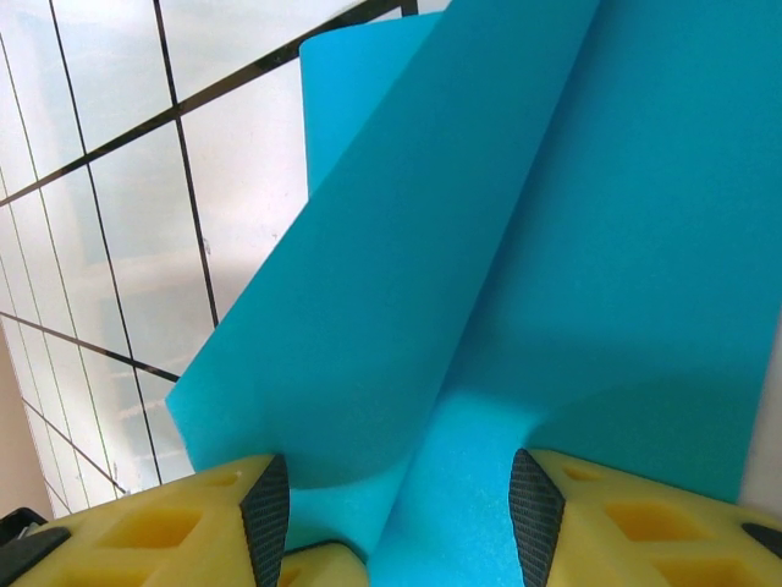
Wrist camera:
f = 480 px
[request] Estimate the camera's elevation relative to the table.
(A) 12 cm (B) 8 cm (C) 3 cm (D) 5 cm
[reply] B
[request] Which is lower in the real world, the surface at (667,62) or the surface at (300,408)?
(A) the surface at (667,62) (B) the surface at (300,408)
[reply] A
